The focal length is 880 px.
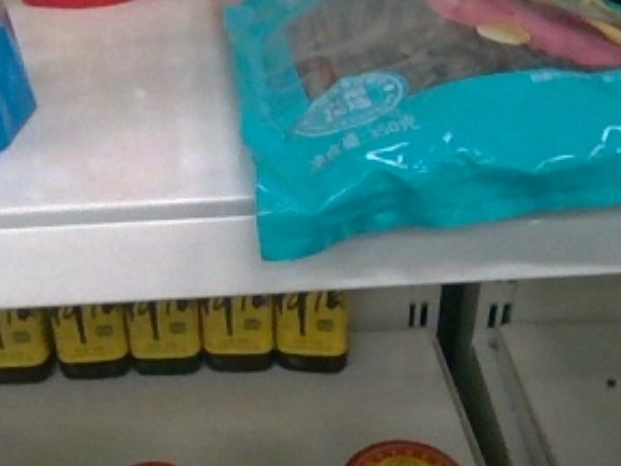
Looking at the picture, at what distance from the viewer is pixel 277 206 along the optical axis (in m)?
0.28

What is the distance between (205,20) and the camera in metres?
0.52

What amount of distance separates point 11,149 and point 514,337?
0.53 metres

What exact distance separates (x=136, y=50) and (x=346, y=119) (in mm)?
204

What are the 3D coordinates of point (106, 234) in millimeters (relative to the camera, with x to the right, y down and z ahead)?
(-72, 1, 300)

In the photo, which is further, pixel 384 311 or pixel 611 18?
pixel 384 311

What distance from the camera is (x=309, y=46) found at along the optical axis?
39.7 centimetres

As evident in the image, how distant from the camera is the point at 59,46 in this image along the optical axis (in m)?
0.48

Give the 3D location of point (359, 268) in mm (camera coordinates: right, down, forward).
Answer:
(16, 13, 304)

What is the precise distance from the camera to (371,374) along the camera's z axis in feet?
2.37

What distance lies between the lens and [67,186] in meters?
0.32

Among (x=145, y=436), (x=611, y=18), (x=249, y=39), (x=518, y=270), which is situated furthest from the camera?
(x=145, y=436)

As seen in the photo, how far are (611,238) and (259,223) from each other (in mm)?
124

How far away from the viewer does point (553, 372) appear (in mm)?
733

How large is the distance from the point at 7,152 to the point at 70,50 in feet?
0.45

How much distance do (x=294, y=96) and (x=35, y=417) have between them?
1.410ft

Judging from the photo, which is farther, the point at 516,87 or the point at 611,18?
the point at 611,18

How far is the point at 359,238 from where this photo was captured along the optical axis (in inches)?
11.67

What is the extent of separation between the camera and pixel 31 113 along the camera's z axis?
385 millimetres

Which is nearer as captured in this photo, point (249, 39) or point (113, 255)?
point (113, 255)

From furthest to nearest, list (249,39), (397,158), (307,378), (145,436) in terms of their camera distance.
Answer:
(307,378), (145,436), (249,39), (397,158)

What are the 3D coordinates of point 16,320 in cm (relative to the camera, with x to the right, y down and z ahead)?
(-23.3, 6.9, 67.2)

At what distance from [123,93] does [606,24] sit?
0.22 meters
